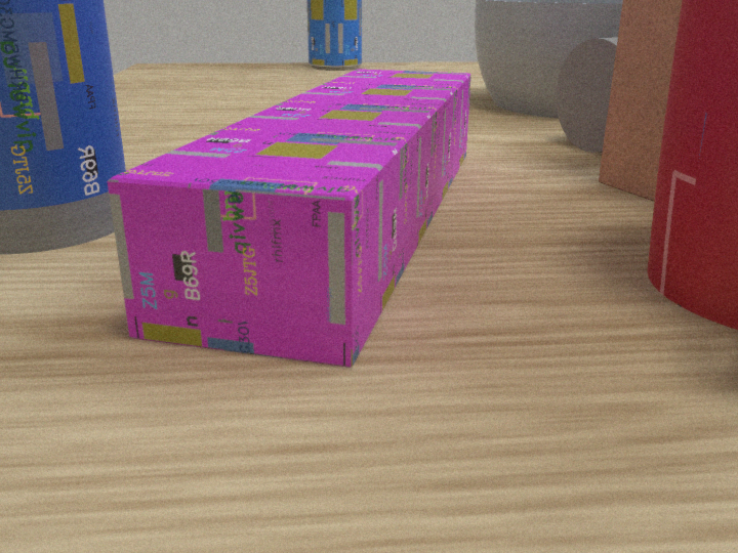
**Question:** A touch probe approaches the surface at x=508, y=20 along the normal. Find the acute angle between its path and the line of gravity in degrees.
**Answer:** ~88 deg

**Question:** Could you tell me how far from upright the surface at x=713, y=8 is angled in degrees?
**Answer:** ~0 deg

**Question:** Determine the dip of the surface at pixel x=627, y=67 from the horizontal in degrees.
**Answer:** ~90 deg

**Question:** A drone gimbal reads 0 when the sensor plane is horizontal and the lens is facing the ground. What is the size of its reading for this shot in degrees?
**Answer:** ~67 deg

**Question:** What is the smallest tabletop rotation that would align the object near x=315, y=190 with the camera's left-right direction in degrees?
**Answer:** ~76 deg

